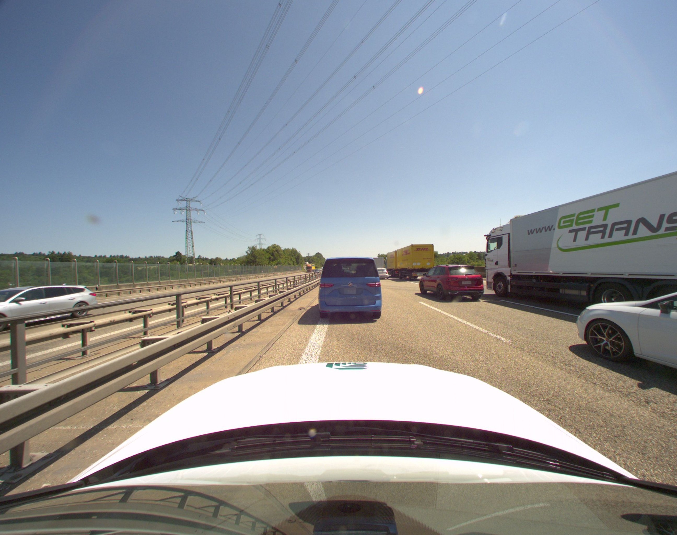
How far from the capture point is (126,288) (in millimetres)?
13492

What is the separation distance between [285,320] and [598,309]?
6648 millimetres

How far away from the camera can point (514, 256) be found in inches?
446

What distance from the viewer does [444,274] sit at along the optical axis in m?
11.6

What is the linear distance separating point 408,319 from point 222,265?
50.5 metres

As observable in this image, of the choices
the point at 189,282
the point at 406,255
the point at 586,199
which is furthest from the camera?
the point at 189,282

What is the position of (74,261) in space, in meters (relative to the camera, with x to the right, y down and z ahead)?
(-24.17, -0.42, 22.80)

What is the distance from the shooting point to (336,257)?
7.49m

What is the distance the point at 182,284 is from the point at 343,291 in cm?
3611

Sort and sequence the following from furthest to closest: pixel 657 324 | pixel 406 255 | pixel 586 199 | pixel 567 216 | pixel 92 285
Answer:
pixel 406 255
pixel 92 285
pixel 567 216
pixel 586 199
pixel 657 324

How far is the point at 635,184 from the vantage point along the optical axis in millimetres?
6684

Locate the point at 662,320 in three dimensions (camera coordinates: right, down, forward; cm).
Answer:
(425, 72, 337)

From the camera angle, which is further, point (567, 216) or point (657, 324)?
point (567, 216)

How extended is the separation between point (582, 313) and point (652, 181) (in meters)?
4.84

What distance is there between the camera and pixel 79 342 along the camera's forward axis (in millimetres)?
5982

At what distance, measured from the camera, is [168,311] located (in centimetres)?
711

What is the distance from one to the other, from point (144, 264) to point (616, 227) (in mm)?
39534

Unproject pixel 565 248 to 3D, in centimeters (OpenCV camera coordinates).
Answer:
(771, -60, 879)

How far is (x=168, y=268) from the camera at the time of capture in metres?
34.7

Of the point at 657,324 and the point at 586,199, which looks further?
the point at 586,199

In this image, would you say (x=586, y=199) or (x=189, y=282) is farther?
(x=189, y=282)

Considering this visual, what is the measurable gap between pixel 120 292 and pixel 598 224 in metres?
20.0

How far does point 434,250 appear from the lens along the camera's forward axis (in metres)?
28.2
